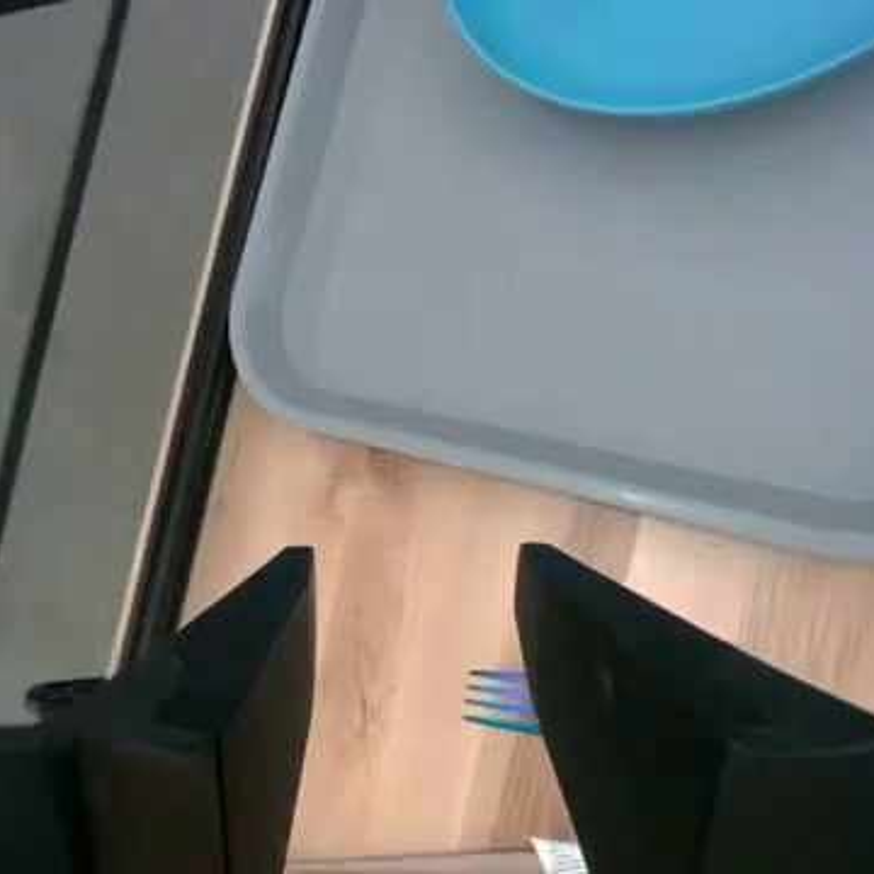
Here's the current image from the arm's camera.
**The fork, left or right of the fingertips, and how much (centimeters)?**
5.1 cm right

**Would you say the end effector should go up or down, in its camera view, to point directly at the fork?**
down

